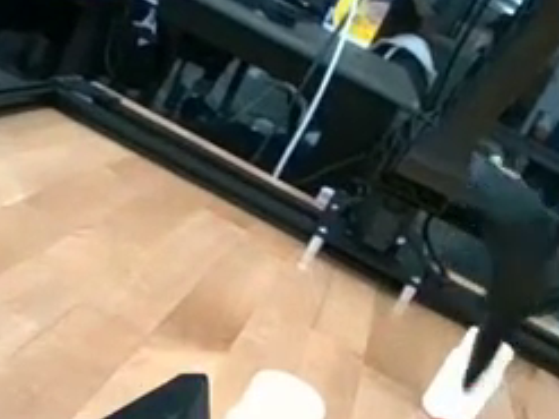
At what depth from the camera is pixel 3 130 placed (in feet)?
2.26

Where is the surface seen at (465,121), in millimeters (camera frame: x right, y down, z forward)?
(168, -79, 664)

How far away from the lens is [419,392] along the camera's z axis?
1.914ft

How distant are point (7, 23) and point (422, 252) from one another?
2.14 meters

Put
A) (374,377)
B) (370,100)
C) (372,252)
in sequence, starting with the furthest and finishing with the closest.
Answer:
1. (370,100)
2. (372,252)
3. (374,377)

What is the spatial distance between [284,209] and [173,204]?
0.14m

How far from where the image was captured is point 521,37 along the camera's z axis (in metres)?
0.59

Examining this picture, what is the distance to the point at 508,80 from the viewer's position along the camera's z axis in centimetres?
62.3

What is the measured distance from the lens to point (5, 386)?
366 mm

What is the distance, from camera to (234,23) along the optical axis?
1.16 meters

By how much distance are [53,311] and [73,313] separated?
13 millimetres

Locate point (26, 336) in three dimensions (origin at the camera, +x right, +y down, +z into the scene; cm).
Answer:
(-14.2, 7.2, 41.2)

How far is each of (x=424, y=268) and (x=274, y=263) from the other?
19.7 centimetres

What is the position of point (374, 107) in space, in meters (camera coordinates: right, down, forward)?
(0.148, -0.155, 1.148)

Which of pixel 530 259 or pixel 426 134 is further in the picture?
pixel 426 134

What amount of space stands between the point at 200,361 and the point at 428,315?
0.36 m

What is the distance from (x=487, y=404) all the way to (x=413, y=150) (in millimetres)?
247

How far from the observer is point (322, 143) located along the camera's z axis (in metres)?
1.19

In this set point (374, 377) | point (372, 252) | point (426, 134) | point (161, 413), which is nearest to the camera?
point (161, 413)

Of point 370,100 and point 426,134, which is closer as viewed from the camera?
point 426,134

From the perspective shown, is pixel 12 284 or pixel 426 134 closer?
pixel 12 284

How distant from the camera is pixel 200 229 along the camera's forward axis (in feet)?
2.25

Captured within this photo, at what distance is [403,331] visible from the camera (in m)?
0.69
